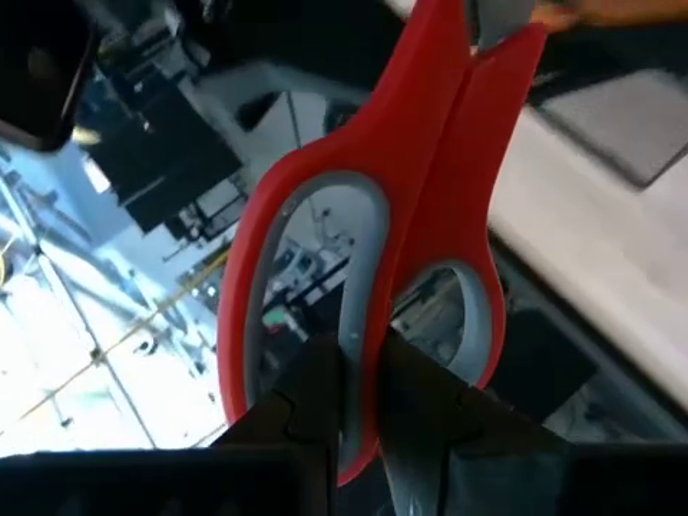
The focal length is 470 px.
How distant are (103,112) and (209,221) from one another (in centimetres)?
141.7

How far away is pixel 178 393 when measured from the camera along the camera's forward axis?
11.851 ft

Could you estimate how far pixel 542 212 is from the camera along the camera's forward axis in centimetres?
45.6

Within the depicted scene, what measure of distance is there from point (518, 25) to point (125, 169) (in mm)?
4692

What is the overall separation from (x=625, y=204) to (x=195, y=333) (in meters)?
3.814

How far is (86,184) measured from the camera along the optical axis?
403.4 cm

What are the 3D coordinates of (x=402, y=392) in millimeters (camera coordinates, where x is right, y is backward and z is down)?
(9, -77, 22)

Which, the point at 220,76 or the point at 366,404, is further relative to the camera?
the point at 220,76

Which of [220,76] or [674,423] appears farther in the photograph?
[674,423]

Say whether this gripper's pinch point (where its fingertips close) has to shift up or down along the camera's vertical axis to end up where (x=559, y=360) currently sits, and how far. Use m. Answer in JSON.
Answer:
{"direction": "down", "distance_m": 0.447}

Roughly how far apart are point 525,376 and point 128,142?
391.0 centimetres

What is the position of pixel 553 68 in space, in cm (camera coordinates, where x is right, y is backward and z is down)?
(9.5, -22.0, -8.7)

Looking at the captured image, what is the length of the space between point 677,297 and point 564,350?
2001 millimetres

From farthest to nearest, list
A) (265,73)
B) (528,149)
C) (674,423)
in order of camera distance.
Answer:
(674,423), (528,149), (265,73)

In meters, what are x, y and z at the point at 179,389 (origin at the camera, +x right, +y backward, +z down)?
(-1.328, -3.627, 1.058)

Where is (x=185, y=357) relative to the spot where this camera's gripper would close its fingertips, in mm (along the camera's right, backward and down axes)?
(-1311, -3609, 801)

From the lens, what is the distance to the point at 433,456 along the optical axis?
6.5 cm

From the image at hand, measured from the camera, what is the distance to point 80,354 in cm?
331.1

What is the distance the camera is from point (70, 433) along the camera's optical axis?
3013 millimetres

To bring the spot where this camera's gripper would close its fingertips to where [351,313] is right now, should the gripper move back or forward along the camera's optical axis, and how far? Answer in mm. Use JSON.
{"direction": "back", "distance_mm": 21}

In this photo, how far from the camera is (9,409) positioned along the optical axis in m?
2.811

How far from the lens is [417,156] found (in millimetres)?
85

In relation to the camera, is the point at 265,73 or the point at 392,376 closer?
the point at 392,376

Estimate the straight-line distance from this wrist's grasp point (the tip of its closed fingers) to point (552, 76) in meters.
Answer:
0.179

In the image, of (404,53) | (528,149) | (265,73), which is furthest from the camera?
(528,149)

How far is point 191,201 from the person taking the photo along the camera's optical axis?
4.385 m

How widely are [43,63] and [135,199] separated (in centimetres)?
450.9
